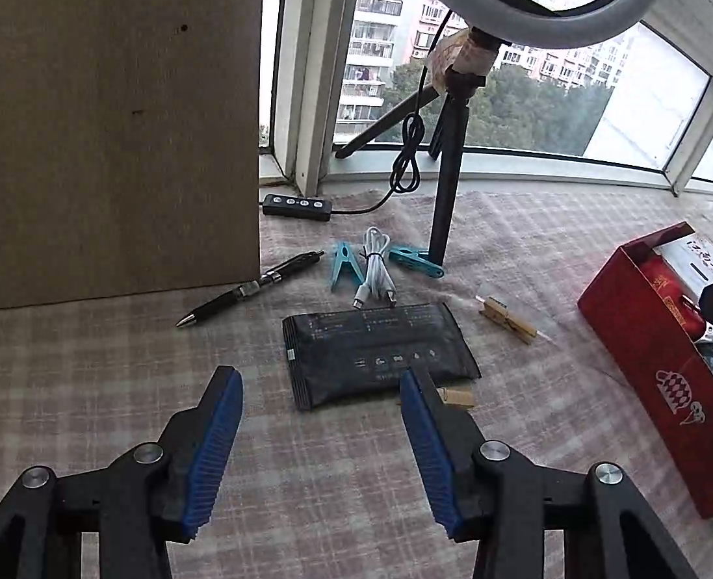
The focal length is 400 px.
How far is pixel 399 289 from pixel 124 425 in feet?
0.83

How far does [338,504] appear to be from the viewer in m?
0.23

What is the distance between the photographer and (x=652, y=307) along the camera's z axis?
300 mm

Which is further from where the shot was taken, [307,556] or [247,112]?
[247,112]

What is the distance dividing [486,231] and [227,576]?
1.366ft

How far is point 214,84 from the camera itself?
22.3 cm

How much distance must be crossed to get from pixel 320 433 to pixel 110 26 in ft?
0.99

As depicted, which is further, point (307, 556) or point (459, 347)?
point (459, 347)

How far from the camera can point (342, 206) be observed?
1.379 feet

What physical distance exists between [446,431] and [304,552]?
183mm

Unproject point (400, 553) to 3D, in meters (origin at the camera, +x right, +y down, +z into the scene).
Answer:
(0.032, 0.169, 0.215)

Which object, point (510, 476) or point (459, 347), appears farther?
point (459, 347)

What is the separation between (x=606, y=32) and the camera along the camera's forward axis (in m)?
0.23

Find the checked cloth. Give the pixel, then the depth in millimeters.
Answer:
(67, 382), 235 millimeters

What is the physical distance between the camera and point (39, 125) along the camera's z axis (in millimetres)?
187

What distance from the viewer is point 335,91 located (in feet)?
1.16

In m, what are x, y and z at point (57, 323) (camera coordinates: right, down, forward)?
(-0.245, 0.031, 0.262)

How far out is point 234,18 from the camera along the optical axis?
0.658 ft
